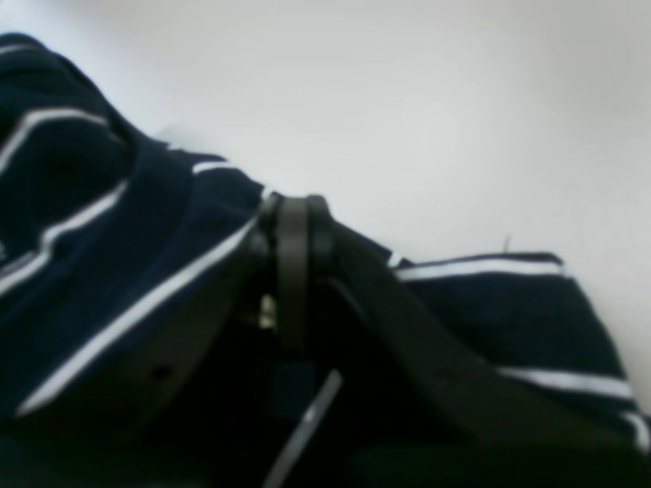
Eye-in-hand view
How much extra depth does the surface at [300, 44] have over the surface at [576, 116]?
0.03m

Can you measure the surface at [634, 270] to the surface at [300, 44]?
0.14m

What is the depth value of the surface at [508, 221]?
0.12m

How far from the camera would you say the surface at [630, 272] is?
0.11m

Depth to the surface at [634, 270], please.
0.11m

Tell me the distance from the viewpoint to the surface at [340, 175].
0.14m

